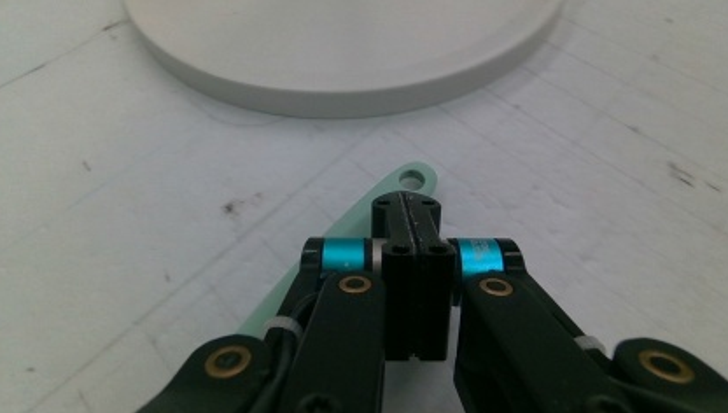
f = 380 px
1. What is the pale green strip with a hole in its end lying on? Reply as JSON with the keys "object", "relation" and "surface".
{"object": "pale green strip", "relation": "on", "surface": "white scuffed tabletop"}
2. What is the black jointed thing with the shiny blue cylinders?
A robot gripper
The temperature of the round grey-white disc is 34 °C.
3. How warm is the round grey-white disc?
The round grey-white disc is at 34 °C.
4. Estimate the camera's range to the spot at (126, 214). Use inches. Digits only.
4.8
5. does the spot at pixel (123, 46) sit further than 3.7 inches away from the lens
Yes.
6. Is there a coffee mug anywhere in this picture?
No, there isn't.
